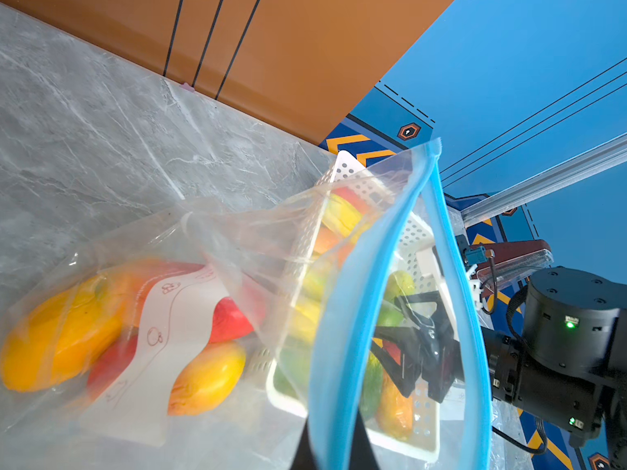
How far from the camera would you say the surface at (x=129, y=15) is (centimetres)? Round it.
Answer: 35 centimetres
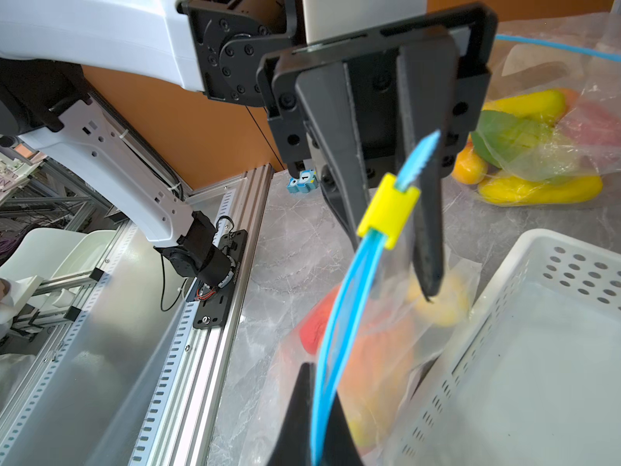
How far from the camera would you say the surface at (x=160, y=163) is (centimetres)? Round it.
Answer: 73 centimetres
